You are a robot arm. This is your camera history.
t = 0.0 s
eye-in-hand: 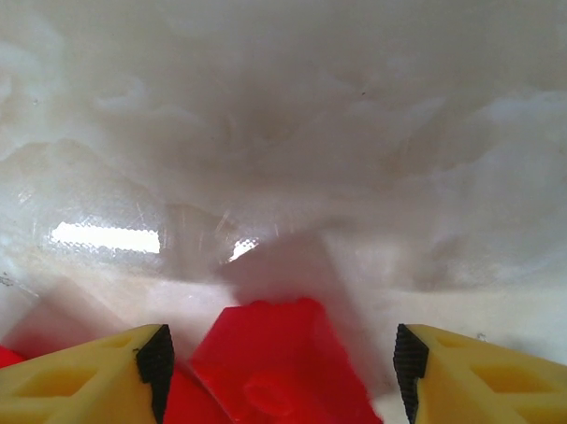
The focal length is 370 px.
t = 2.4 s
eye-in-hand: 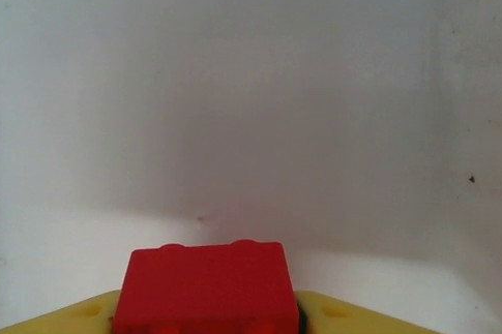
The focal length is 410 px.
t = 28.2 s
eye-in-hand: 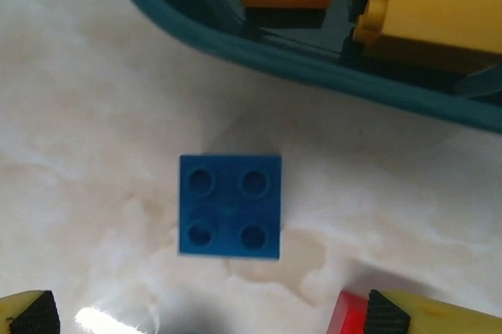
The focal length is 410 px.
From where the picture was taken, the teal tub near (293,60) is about 9.2 centimetres away.
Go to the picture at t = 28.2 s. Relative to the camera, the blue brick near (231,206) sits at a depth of 12.3 centimetres.
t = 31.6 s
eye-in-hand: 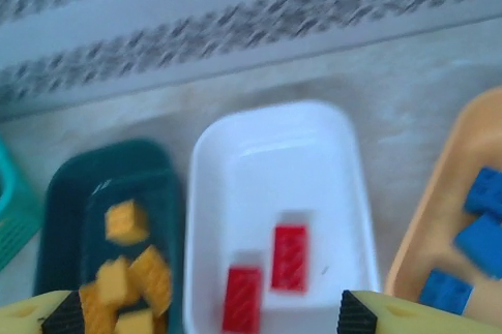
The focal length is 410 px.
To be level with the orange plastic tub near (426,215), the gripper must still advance 21.9 centimetres.
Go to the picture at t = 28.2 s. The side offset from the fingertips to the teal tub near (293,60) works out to 1.8 centimetres to the right.
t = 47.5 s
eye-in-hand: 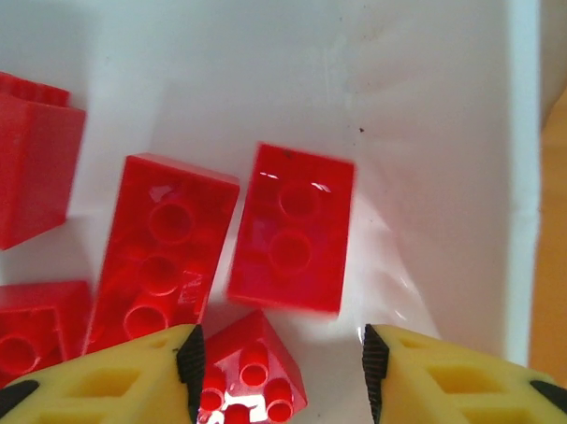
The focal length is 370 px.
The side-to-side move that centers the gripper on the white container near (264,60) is 0.6 centimetres to the left.
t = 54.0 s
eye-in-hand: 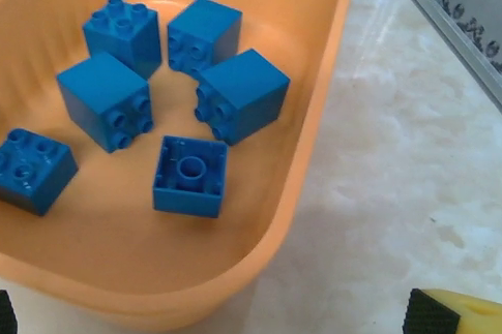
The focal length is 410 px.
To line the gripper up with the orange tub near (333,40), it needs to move 5.8 centimetres to the right.
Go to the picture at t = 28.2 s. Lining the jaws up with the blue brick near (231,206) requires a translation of 0.6 centimetres to the right and 0.5 centimetres up.
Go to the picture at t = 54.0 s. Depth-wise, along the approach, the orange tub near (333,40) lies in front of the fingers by 12.6 centimetres.
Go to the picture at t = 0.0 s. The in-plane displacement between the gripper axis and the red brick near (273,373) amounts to 0.3 centimetres to the left and 0.0 centimetres down.
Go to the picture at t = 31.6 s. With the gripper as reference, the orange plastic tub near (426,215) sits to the right.
